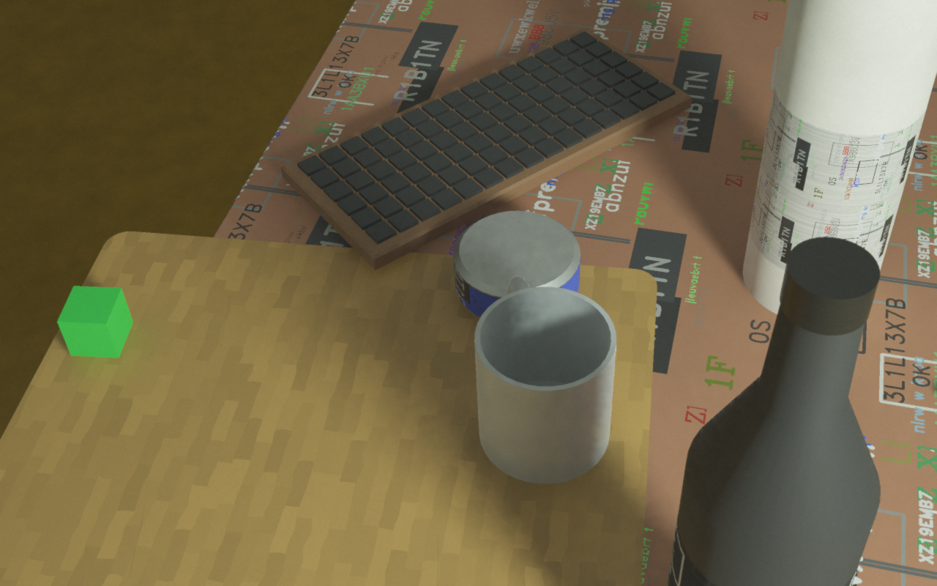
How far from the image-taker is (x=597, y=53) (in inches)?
38.82

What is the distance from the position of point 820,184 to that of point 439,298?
10.31 inches

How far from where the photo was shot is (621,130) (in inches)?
36.11

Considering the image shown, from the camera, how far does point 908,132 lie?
685 mm

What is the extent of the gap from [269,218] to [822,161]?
0.399 meters

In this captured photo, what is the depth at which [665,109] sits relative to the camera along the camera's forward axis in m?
0.935

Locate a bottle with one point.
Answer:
(788, 444)

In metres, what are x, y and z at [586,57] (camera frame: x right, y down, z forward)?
(0.097, -0.194, 0.982)

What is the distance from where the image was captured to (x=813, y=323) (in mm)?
394

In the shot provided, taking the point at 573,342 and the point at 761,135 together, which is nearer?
the point at 573,342

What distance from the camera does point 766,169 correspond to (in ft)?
2.429

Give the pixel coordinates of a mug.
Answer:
(544, 356)

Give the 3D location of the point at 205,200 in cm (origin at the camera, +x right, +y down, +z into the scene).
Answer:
(-46.6, -16.4, 211.1)

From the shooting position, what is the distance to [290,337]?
795 mm

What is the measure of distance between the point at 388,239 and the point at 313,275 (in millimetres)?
58

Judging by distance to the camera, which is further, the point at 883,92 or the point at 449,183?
the point at 449,183

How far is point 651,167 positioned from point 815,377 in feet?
1.675

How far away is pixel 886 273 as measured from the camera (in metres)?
0.816

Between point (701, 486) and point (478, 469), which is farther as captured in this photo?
point (478, 469)
